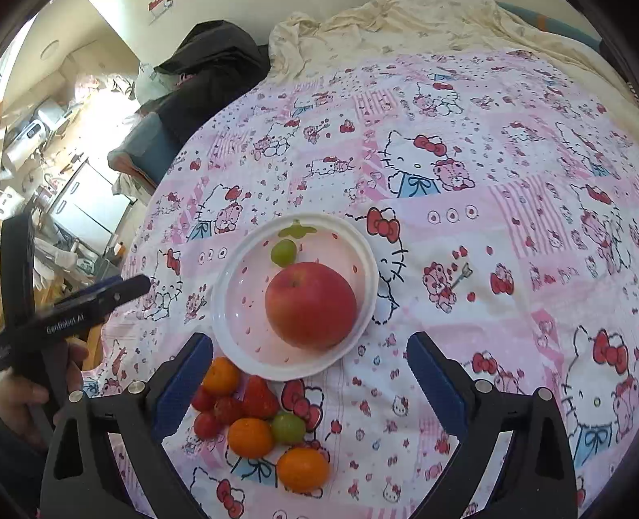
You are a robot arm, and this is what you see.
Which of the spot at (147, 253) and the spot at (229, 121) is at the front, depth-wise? The spot at (147, 253)
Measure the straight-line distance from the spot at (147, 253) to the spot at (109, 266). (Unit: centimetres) 126.1 cm
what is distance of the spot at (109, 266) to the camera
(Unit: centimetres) 116.0 cm
